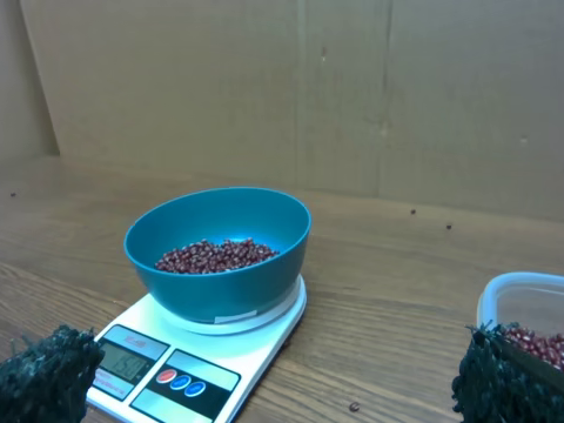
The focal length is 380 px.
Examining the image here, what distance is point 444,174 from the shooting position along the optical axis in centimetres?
58.5

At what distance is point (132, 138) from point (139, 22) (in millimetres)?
240

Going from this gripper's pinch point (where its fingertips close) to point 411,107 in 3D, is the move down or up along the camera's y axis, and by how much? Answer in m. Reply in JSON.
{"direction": "up", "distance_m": 0.190}

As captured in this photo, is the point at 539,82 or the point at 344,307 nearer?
the point at 344,307

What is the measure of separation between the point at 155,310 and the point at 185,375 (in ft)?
0.286

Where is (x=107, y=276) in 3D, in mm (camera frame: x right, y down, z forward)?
(-214, 80, 466)

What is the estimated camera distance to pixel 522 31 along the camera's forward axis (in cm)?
47.5

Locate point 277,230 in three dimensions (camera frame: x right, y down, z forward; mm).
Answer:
(-5, 21, 416)

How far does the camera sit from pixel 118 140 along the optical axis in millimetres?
864

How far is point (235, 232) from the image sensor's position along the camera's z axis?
434mm

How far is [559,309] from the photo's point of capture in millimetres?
301

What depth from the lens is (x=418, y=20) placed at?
1.705 ft

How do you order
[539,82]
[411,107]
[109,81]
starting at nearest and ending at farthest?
1. [539,82]
2. [411,107]
3. [109,81]

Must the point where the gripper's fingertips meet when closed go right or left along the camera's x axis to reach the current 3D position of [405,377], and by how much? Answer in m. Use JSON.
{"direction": "right", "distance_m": 0.101}

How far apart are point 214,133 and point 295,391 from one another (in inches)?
21.52

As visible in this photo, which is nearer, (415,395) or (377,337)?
(415,395)

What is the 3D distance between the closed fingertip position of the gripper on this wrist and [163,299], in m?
0.235

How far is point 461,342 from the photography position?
341 mm

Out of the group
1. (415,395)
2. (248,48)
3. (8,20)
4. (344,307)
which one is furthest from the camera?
(8,20)

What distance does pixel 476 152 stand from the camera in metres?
0.553

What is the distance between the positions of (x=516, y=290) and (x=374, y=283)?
151mm

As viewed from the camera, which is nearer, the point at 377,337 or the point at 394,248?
the point at 377,337

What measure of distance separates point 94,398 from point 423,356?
27.1cm

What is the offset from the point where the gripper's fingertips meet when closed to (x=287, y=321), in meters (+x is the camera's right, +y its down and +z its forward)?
(0.005, 0.066, 0.252)

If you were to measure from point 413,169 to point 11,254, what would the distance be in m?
0.603

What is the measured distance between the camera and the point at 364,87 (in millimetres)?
586

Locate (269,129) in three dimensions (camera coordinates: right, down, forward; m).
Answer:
(-0.022, -0.147, 0.686)
